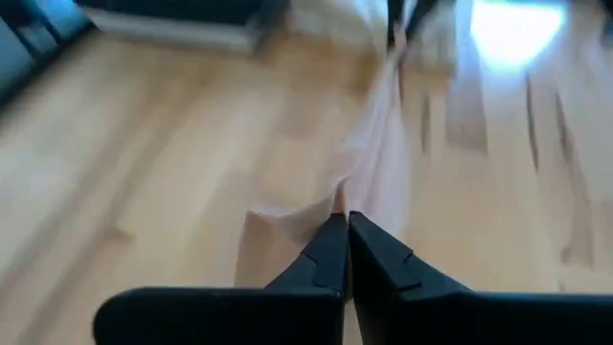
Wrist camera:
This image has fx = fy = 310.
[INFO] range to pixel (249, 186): 30.3 centimetres.
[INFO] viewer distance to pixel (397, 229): 27.4 centimetres.
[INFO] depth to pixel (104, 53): 42.9 centimetres.
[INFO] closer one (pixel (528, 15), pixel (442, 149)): Pixel (442, 149).
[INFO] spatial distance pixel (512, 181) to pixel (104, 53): 53.3 centimetres.
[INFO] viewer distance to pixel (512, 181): 30.4 centimetres.
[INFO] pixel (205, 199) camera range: 29.5 centimetres.
